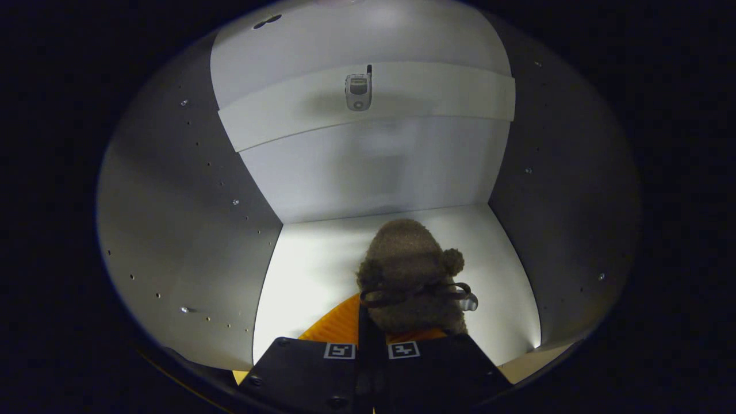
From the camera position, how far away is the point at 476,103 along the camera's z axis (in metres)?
0.139

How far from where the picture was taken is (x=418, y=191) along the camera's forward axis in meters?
0.234

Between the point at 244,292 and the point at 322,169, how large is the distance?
0.193 meters

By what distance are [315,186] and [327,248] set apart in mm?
89

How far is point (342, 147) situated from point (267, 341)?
0.256 metres

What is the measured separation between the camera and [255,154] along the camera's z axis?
181 mm

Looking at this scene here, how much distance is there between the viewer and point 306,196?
0.236m

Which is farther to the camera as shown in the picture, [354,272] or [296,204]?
[296,204]

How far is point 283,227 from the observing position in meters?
0.276

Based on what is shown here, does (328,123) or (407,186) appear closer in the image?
(328,123)

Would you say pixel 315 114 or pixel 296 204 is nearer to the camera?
pixel 315 114

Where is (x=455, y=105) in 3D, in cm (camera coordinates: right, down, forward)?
(8.2, -12.4, 14.4)

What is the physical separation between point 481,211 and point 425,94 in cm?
18.9

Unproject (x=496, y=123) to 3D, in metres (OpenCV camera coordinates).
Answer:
(0.139, -0.117, 0.155)

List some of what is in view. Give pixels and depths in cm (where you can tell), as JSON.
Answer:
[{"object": "white floor panel", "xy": [305, 276], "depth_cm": 19.6}, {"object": "shoe cabinet", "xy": [173, 190]}, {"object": "back panel", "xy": [368, 172], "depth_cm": 21.0}]

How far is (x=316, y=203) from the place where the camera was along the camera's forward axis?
0.246 metres

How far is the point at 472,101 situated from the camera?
138mm

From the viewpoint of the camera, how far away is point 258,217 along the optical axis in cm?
22.5
